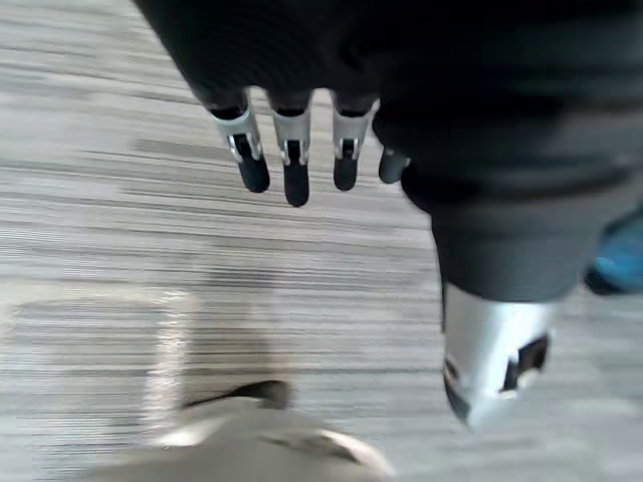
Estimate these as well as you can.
Q: Which of pixel (x=91, y=339) and pixel (x=117, y=160) is at the greater distance from the camera? Tell me briefly.
A: My answer is pixel (x=117, y=160).
Q: Please determine how far apart pixel (x=34, y=16) and pixel (x=91, y=339) are. In m, please. Tell me briefly.
A: approx 0.688 metres
Q: is pixel (x=123, y=333) more distant from the lens than pixel (x=34, y=16)
A: No.
Q: Please give distance of pixel (x=118, y=197) from pixel (x=75, y=281). In m, please. Tell me briefly.
A: About 0.159 metres apart.
